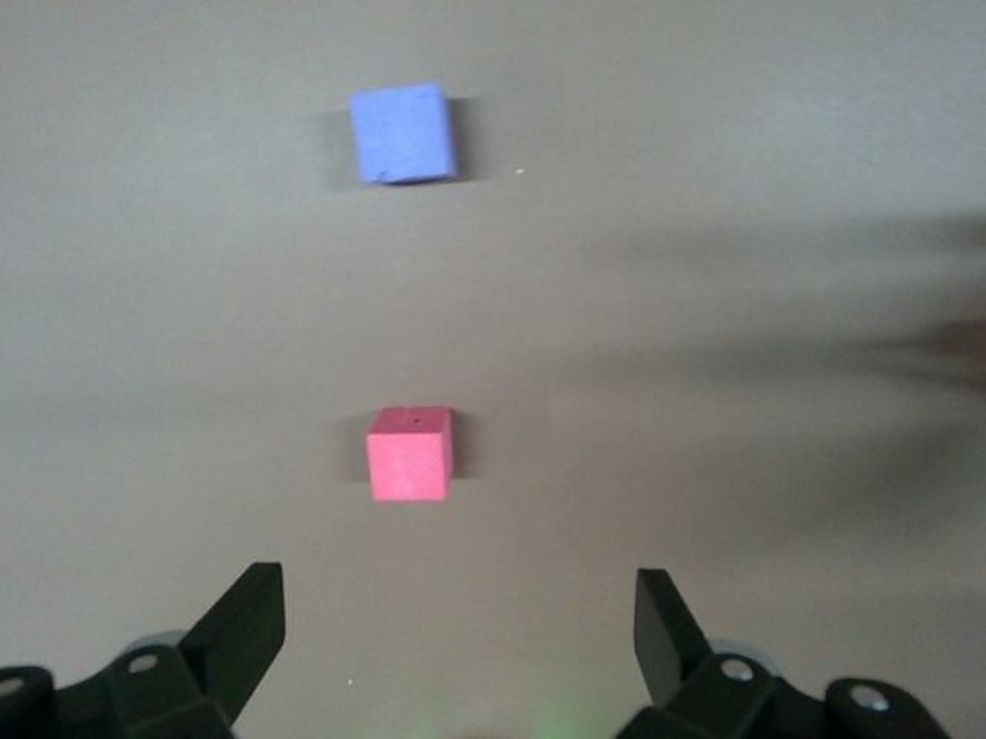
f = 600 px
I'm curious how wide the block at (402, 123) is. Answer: 6.5 cm
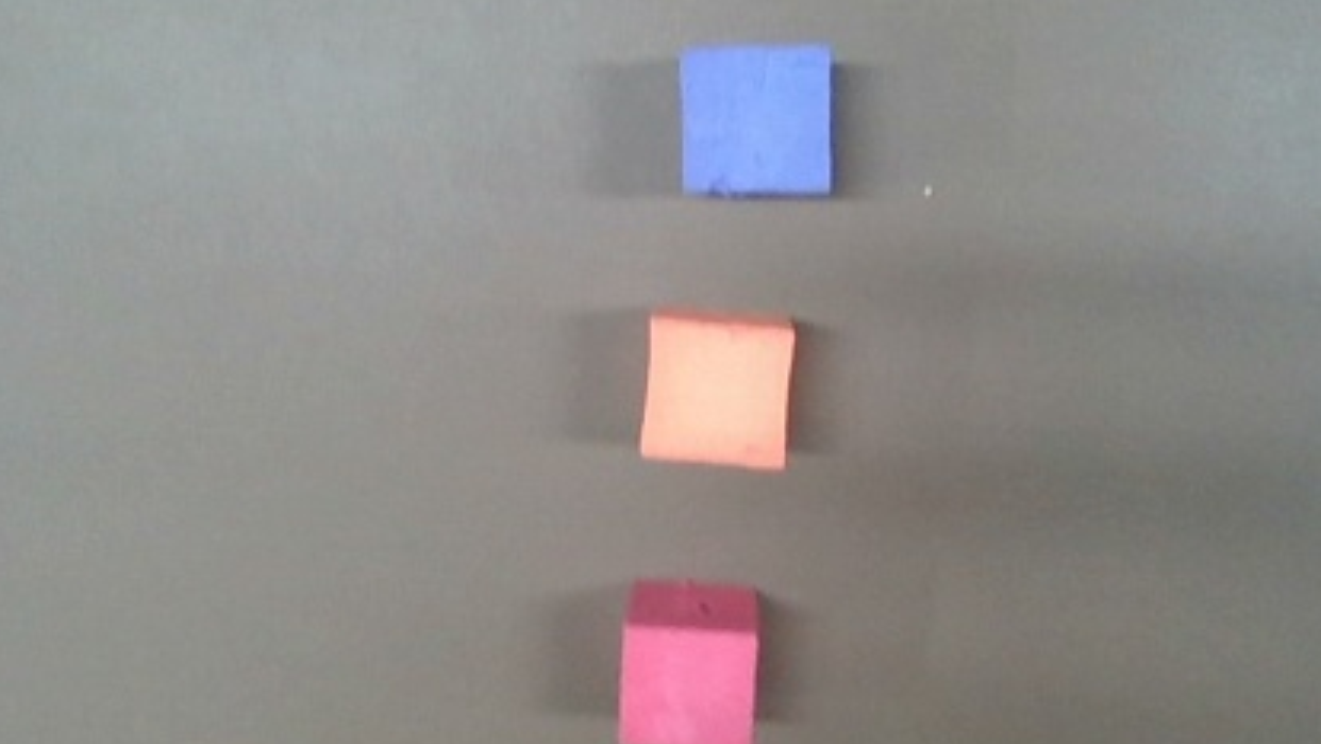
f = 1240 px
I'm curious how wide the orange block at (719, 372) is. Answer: 5.9 cm
